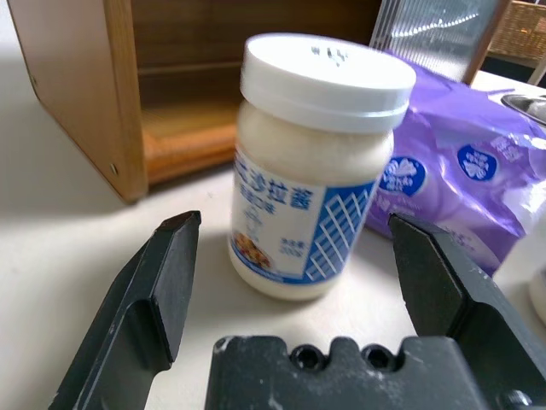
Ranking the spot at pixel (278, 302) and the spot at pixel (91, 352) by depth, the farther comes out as the spot at pixel (278, 302).
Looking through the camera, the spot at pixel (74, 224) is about 6.8 inches away.
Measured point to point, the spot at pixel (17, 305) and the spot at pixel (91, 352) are 4.0 inches apart.
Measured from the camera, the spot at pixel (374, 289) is 6.5 inches away.
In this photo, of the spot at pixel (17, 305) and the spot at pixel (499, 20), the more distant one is the spot at pixel (499, 20).
